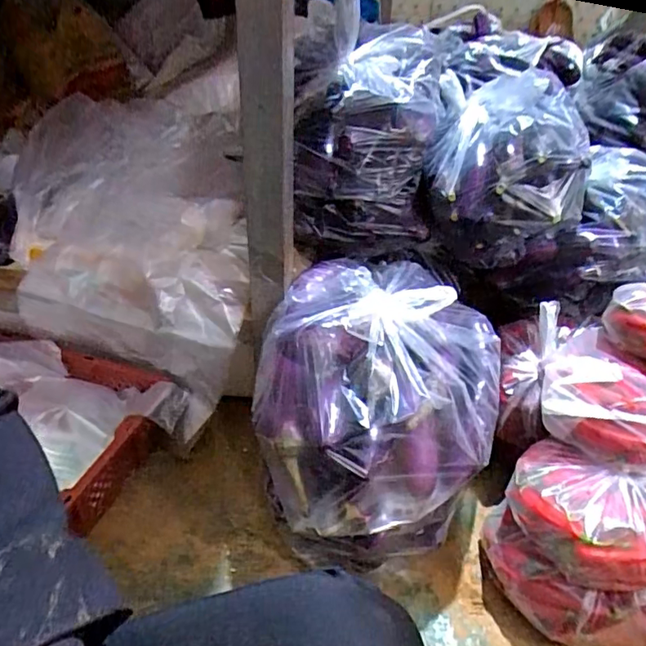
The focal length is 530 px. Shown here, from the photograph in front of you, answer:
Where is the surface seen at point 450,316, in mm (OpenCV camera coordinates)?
(175, -9, 721)

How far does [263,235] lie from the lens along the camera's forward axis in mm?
752

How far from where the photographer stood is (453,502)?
701mm

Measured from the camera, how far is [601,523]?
1.924 ft

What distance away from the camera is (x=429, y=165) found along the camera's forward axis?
2.641ft

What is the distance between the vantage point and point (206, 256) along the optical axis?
0.778m

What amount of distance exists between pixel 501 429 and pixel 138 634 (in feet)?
1.940

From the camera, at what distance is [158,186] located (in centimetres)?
80.4

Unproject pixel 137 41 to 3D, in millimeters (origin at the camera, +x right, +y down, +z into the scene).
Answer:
(-413, -629, 1179)

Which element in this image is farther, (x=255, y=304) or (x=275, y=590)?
(x=255, y=304)

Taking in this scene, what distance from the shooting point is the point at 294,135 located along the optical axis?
733mm

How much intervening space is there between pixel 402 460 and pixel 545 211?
1.387 ft

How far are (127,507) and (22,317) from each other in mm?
334

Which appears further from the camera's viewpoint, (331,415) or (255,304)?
(255,304)

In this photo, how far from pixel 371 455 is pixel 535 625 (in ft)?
1.001

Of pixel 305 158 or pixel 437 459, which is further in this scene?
pixel 305 158

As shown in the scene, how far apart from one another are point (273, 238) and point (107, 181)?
30.2cm

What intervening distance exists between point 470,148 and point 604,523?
53.8 cm

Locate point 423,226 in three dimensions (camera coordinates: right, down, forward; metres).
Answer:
(0.157, -0.150, 0.816)

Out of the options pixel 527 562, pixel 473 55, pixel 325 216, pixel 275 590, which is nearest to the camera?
pixel 275 590

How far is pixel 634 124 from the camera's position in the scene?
1.102 meters

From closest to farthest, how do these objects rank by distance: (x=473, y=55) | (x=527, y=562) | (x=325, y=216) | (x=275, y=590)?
(x=275, y=590) → (x=527, y=562) → (x=325, y=216) → (x=473, y=55)

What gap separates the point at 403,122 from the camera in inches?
29.21
